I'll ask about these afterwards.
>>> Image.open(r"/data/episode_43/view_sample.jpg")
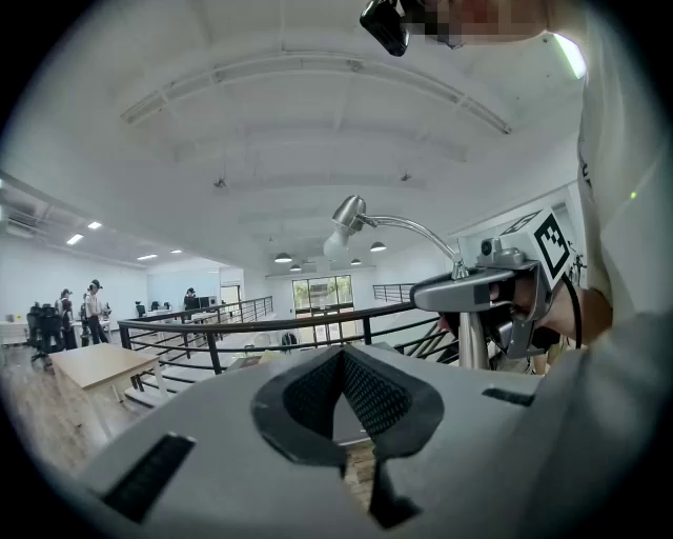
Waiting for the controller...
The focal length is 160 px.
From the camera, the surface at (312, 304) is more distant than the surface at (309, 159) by 4.85 meters.
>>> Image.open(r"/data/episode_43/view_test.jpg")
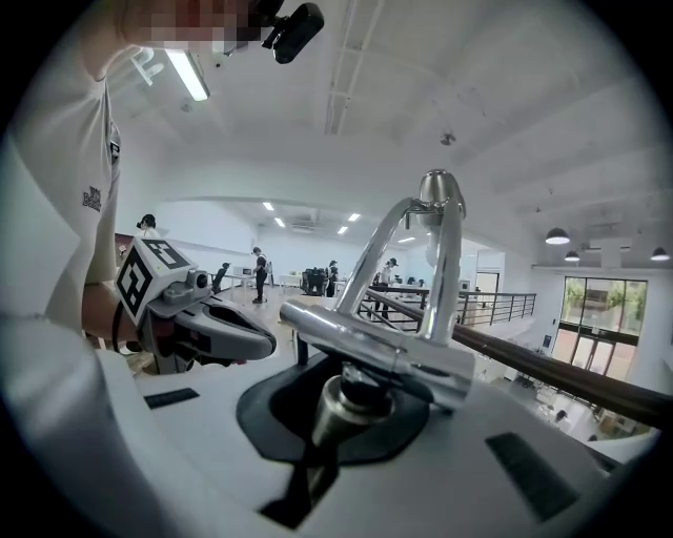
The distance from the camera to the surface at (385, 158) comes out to 2.36 meters.
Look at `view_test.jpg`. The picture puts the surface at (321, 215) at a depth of 5.37 meters.
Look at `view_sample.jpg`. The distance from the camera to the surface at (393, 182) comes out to 3.72 meters.
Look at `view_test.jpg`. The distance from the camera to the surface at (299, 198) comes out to 2.22 meters.
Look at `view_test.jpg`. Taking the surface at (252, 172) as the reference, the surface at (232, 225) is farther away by 2.60 meters.
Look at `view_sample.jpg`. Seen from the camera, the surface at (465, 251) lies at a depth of 4.62 meters.
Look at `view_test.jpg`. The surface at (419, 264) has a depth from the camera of 4.90 meters.
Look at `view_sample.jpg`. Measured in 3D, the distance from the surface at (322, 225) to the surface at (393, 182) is 2.84 meters.
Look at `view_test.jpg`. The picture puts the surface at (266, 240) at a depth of 5.34 meters.
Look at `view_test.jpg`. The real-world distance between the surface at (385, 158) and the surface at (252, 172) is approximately 2.19 meters.
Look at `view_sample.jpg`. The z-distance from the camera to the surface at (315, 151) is 2.64 meters.
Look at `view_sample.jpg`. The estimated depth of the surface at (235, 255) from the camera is 4.59 meters.
